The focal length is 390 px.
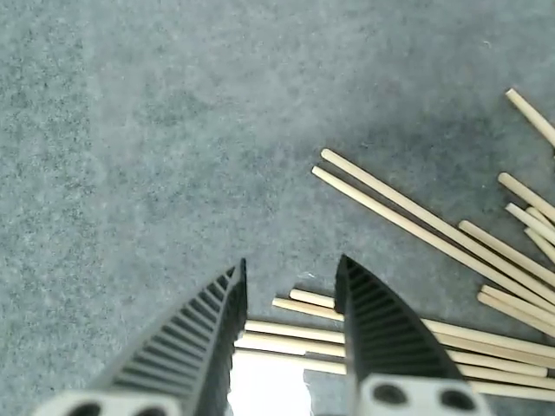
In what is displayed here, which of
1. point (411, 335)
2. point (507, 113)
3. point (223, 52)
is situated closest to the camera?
point (411, 335)

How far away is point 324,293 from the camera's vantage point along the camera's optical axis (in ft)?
0.755

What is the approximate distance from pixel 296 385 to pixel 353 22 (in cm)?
21.5

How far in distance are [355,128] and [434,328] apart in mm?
121

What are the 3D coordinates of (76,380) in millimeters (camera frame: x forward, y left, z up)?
(255, 129, -111)

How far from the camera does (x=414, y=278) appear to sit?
223 millimetres

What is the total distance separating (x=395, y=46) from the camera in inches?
8.81

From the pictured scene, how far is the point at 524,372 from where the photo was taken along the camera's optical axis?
213 millimetres

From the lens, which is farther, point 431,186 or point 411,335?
point 431,186

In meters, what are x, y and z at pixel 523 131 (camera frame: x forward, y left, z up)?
(0.214, -0.135, 0.043)

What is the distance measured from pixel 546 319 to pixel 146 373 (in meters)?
0.218

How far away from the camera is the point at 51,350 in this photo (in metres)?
0.258

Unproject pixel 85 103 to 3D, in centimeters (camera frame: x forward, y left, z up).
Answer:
(25.3, 12.3, 6.8)

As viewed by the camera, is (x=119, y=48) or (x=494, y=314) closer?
(x=494, y=314)

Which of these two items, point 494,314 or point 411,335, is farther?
point 494,314

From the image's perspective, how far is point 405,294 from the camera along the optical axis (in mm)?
224

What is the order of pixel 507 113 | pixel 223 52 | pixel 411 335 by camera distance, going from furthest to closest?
pixel 223 52, pixel 507 113, pixel 411 335

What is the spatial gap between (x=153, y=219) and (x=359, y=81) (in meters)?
0.150

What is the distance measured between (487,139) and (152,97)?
0.199 m

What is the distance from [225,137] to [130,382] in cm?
17.8

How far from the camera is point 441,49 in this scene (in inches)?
8.66

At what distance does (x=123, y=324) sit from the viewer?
0.820 feet

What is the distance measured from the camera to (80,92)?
254 mm
